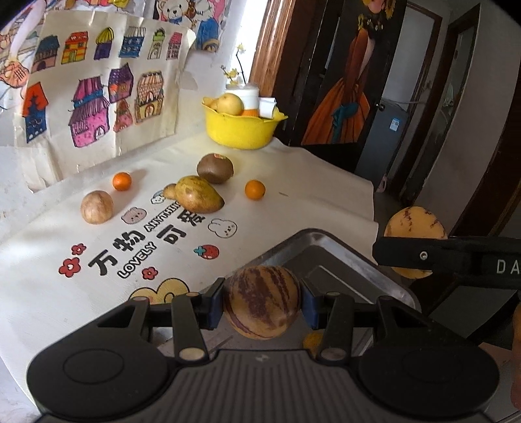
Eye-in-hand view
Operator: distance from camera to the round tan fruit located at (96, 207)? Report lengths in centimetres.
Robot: 26.4 centimetres
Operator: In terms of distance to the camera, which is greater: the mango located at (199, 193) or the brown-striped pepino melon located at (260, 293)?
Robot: The mango
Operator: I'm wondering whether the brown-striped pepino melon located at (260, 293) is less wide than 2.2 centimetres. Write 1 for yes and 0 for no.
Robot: 0
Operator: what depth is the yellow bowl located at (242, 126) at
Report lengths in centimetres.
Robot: 49.8 centimetres
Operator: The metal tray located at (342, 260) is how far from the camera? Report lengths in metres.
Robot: 0.328 metres
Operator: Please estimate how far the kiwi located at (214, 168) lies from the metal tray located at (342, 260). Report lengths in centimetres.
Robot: 25.7 centimetres
